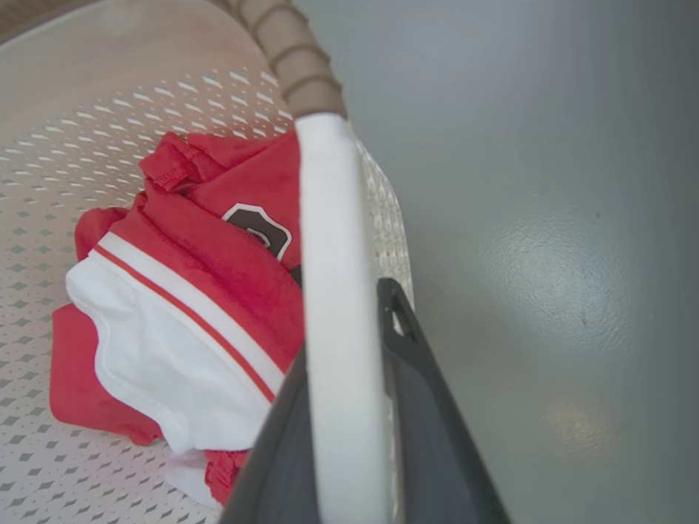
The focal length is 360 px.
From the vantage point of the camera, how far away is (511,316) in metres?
0.203

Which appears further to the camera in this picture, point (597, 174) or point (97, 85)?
point (597, 174)

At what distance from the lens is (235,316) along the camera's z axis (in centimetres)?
16.2

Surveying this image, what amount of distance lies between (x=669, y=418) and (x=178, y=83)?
28.1 cm

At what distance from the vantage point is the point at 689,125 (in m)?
0.172

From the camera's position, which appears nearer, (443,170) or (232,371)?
(232,371)

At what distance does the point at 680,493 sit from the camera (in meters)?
0.174

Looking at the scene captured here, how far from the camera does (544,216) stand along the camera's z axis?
0.196m

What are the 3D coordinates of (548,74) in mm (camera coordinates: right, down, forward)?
(109, -103, 194)

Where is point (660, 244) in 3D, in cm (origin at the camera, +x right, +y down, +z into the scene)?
(15.6, -0.9, 17.7)

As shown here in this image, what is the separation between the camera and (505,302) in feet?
0.667

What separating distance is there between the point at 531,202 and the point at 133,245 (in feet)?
0.692

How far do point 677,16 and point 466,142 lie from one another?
0.118 m

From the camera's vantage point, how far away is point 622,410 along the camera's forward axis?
0.184 m

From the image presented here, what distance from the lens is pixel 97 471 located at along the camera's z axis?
7.96 inches

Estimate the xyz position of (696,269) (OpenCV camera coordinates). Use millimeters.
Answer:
(170, 3, 172)

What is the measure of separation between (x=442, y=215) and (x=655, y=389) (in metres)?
0.141

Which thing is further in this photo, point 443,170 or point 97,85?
point 443,170

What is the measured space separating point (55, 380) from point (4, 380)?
0.031m

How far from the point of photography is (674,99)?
174mm
